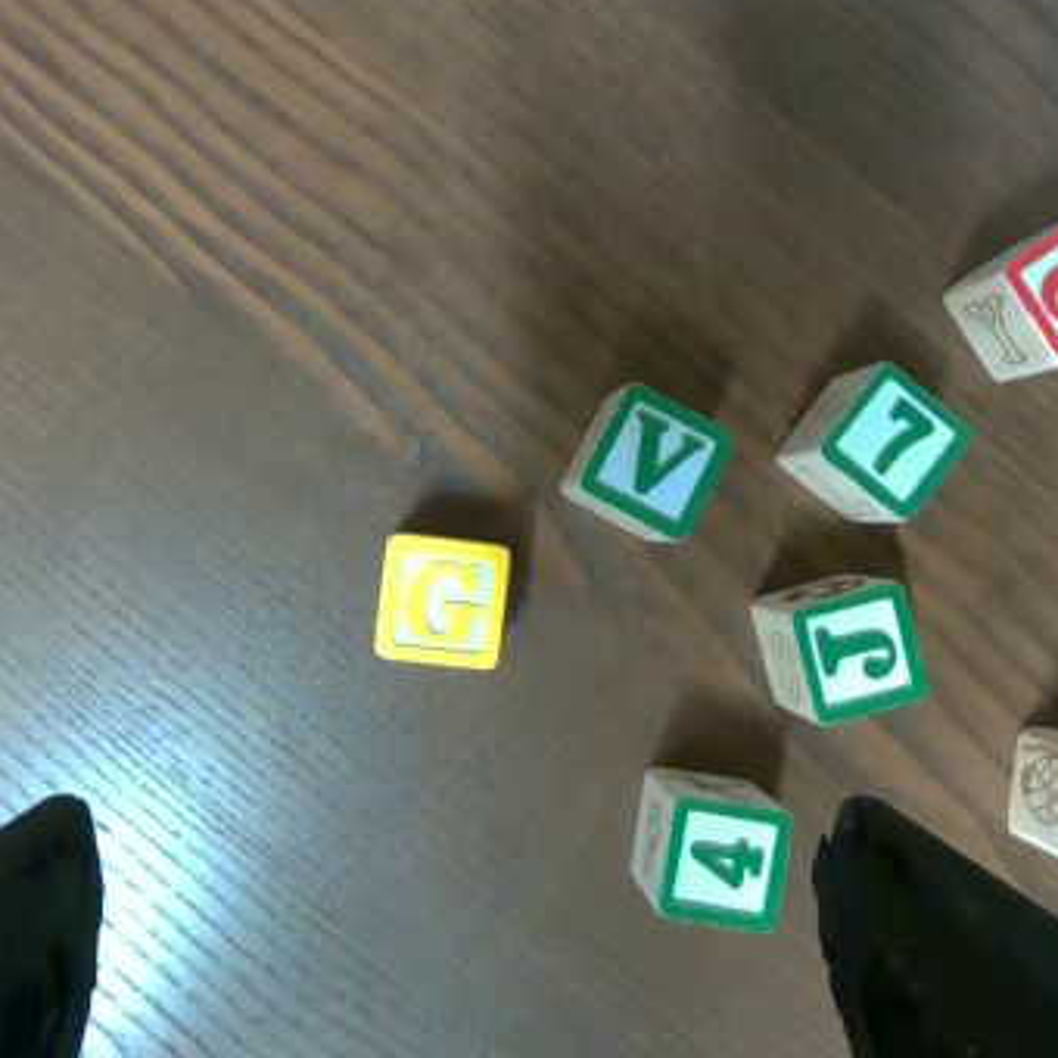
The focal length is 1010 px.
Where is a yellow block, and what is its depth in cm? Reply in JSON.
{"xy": [440, 608], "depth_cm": 24.5}
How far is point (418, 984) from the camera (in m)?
0.27
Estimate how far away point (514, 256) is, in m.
0.28
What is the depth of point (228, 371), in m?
0.28
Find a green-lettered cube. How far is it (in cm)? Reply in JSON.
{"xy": [711, 844], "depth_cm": 24.7}
